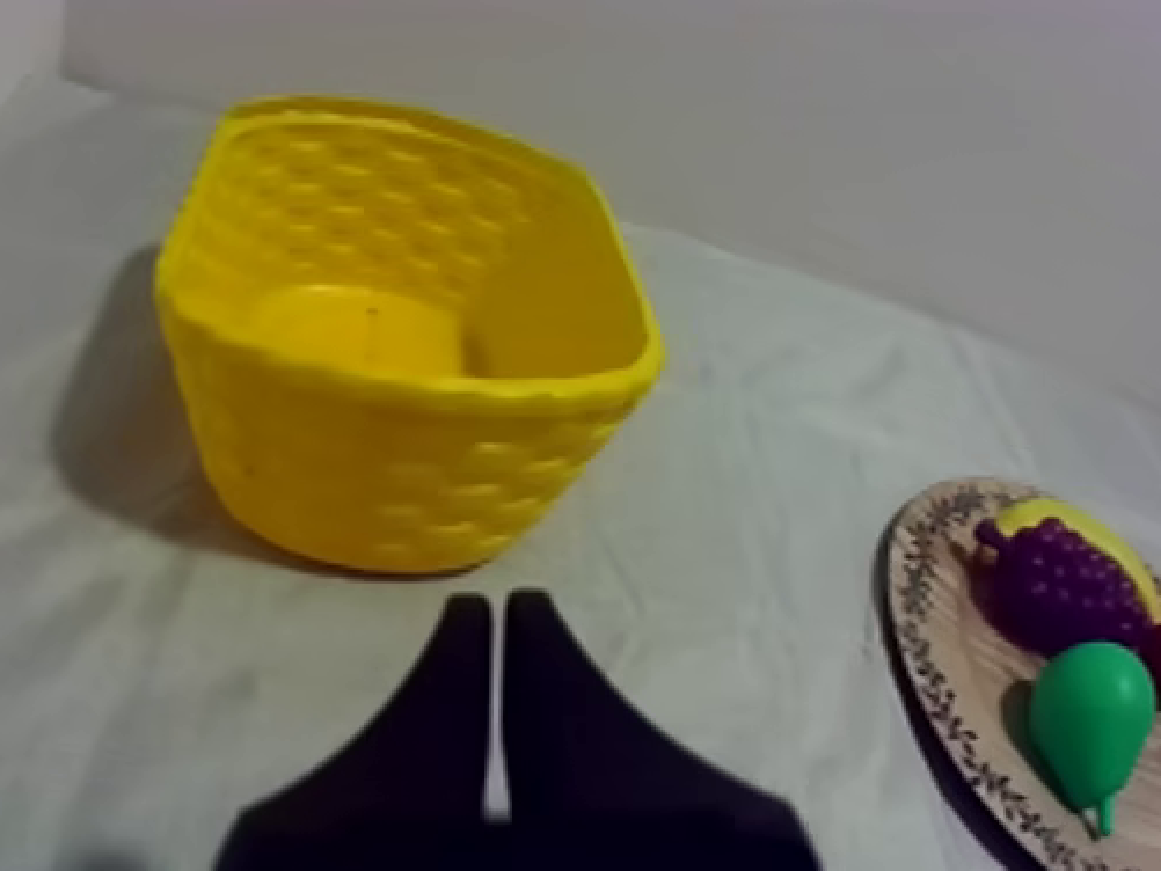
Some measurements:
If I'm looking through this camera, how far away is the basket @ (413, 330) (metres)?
roughly 0.496m
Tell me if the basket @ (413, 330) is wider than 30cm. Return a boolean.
false
